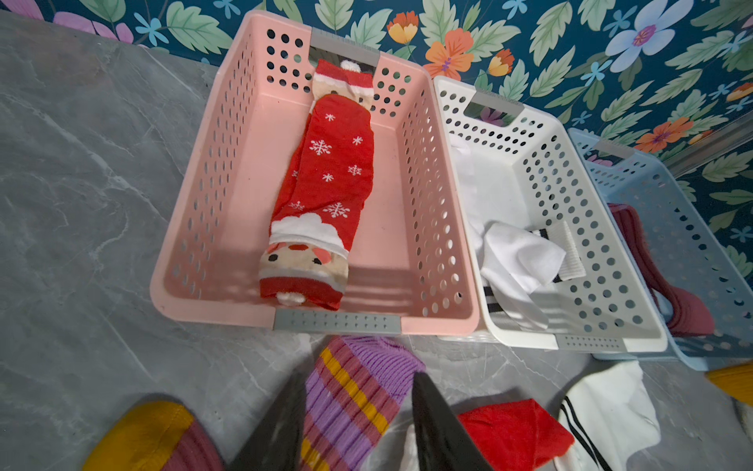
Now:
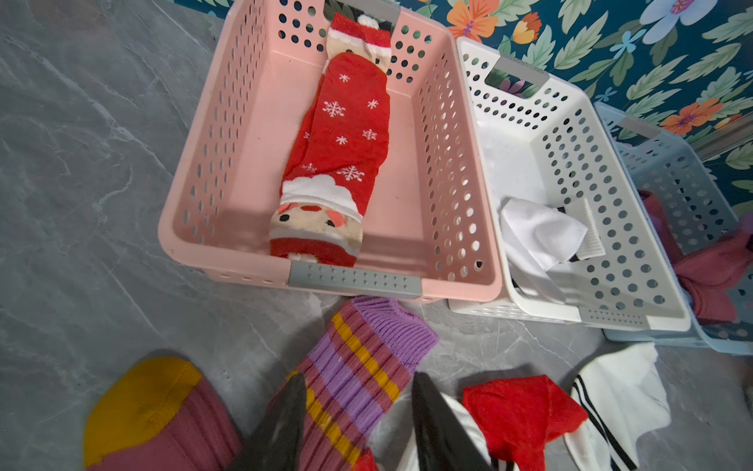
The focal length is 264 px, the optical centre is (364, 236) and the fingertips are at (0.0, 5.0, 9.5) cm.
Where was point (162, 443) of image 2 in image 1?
out of view
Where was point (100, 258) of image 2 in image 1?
[96, 305]
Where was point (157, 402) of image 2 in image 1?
[150, 450]
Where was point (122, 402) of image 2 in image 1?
[115, 451]
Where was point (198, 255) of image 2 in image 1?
[187, 310]
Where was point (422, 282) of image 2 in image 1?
[402, 320]
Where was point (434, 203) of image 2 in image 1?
[418, 234]
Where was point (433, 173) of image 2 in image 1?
[417, 204]
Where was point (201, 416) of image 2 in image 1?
[192, 460]
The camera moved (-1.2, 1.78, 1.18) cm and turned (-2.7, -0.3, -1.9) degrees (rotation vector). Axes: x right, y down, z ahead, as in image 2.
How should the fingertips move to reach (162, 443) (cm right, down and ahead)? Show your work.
Same point in image 1: out of view, so can't triangulate
Depth: about 14.9 cm
Right of the camera: about -11.4 cm
Down from the camera: about 11.0 cm
From the fingertips = (right, down, depth) - fingertips = (-11.4, 11.0, 14.9) - (0.0, 5.0, 9.5) = (-11.4, 6.0, 5.4) cm
Would the fingertips close on that exact spot? no
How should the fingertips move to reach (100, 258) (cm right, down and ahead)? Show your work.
Same point in image 1: (96, 305)
Lens distortion: small, but non-square pixels can throw off triangulation
Depth: about 18.6 cm
Right of the camera: about -18.7 cm
Down from the camera: about 1.4 cm
From the fingertips = (right, down, depth) - fingertips = (-18.7, 1.4, 18.6) - (0.0, 5.0, 9.5) = (-18.7, -3.6, 9.1) cm
Would the fingertips close on that exact spot? no
